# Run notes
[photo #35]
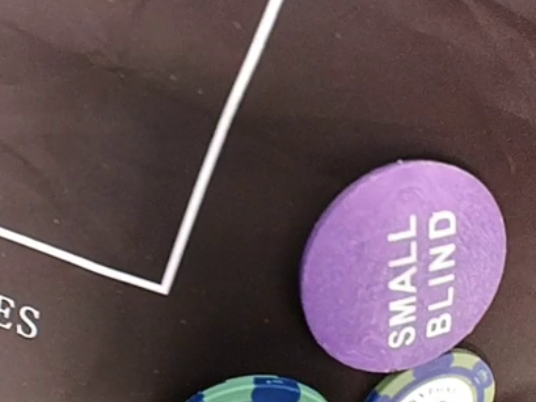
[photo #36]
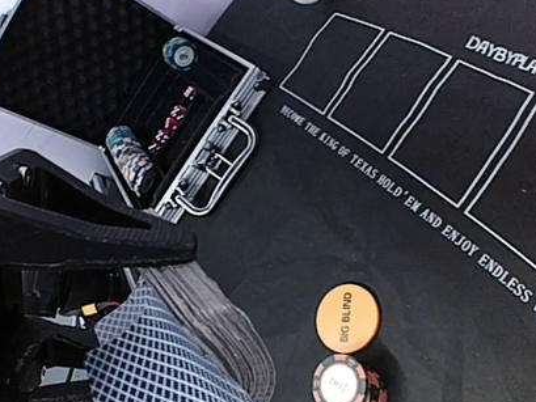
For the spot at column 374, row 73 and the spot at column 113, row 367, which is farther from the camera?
The spot at column 374, row 73.
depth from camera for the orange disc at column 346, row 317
About 299 mm.
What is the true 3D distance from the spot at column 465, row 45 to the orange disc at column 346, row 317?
About 223 mm.
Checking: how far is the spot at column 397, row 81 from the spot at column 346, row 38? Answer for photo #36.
About 83 mm.
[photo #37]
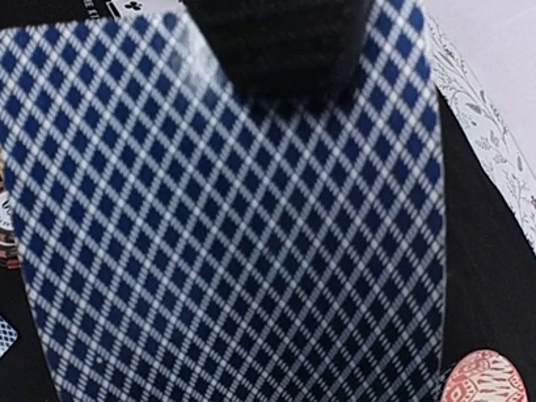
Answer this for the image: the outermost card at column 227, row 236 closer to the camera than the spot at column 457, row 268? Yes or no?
Yes.
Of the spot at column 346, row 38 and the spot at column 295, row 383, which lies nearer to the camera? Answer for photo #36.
The spot at column 295, row 383.
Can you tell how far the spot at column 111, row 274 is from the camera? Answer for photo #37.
About 53 mm.
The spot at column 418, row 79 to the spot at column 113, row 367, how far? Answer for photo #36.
About 296 mm.
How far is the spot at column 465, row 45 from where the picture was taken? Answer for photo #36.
About 306 mm.
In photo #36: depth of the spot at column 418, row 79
About 325 mm.
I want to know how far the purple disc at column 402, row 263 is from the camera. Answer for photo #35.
About 85 mm.
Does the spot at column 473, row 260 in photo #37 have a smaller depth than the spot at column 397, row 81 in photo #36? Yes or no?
No.
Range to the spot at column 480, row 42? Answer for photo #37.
About 560 mm.
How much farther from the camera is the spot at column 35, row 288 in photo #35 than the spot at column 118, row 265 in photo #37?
24 mm.
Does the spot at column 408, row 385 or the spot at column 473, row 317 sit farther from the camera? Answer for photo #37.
The spot at column 473, row 317.
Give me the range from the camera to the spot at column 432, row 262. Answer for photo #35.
About 86 mm.
